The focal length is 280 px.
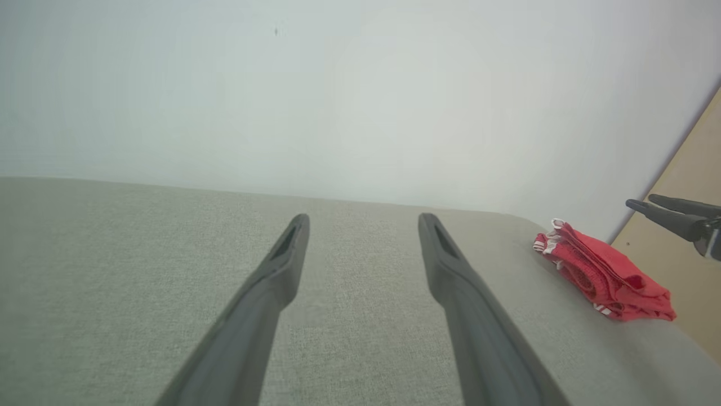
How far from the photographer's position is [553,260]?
0.466m

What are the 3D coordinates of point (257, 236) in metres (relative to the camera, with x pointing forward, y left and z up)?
(0.329, 0.126, -0.026)

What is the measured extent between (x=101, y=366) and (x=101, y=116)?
500mm

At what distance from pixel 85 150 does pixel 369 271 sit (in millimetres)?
578

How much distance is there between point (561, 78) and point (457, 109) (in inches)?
12.66

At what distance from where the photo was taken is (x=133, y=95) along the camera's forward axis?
46.8 cm

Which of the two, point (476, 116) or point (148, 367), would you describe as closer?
point (148, 367)

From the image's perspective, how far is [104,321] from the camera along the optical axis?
0.197 m

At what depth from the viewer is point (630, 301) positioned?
14.29 inches

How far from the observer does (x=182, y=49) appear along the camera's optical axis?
45.9 centimetres

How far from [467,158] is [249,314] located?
0.769 meters

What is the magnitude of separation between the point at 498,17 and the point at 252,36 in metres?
0.527

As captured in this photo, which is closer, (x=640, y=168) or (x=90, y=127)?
(x=90, y=127)

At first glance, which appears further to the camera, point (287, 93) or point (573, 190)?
point (573, 190)

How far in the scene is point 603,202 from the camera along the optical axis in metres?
1.020

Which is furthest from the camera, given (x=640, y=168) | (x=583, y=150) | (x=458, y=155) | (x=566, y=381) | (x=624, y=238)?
(x=624, y=238)

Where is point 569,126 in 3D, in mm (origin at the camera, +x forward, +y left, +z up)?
(797, -617, 263)

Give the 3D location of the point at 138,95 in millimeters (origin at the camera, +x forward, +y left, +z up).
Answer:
(469, 399, 214)

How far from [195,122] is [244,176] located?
0.137m

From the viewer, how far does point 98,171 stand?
0.503 m

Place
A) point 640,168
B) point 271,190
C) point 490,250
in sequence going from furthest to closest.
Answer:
point 640,168 → point 271,190 → point 490,250

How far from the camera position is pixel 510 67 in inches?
25.90

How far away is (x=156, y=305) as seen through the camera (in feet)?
0.717
